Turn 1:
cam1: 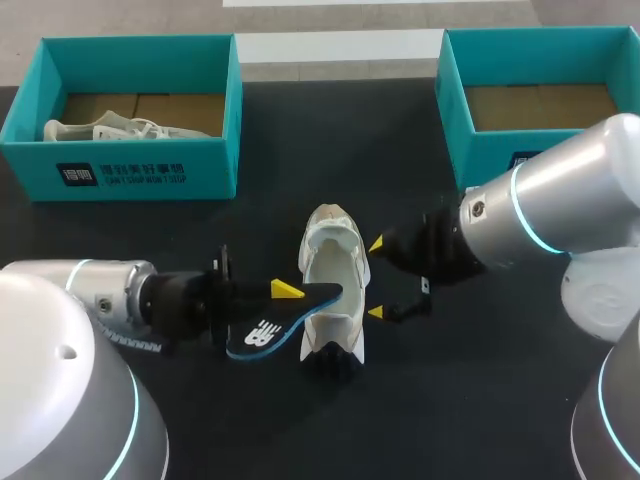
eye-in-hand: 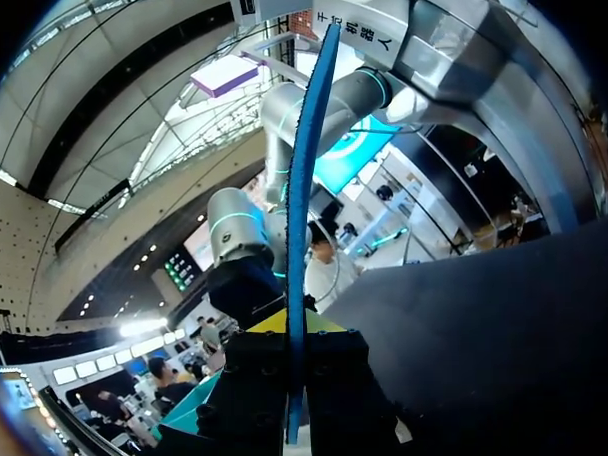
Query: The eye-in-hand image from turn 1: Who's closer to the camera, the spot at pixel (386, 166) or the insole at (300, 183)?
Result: The insole at (300, 183)
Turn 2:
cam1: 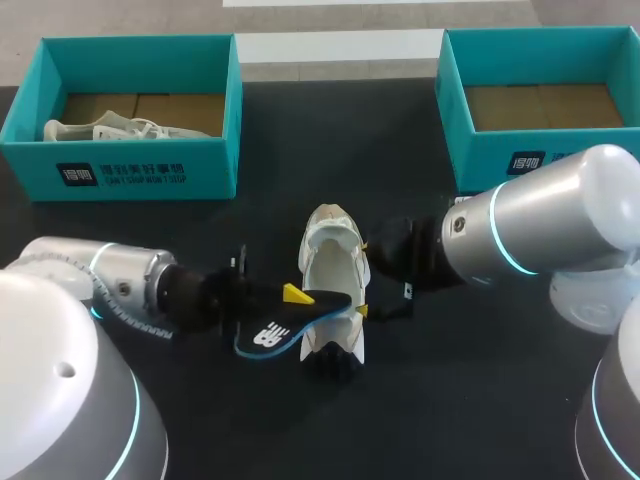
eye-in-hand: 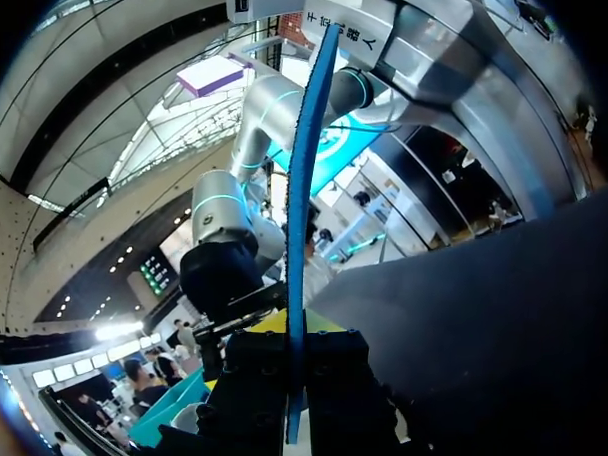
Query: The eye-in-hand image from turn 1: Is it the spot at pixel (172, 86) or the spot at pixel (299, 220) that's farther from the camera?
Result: The spot at pixel (172, 86)
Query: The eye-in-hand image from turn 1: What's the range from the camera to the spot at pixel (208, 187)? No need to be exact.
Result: Approx. 5.8m
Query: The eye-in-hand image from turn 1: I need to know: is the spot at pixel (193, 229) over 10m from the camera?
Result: No
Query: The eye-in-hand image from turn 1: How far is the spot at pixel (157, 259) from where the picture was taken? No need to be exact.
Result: Approx. 6.0m
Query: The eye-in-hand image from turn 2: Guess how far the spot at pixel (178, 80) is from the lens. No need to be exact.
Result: Approx. 1.7m
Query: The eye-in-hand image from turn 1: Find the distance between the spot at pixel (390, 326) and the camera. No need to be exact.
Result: Approx. 0.4m
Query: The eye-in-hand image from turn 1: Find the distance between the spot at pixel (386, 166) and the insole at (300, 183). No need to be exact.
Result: Approx. 3.5m
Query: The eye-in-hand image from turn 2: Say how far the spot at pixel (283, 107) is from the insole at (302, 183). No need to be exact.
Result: Approx. 0.4m
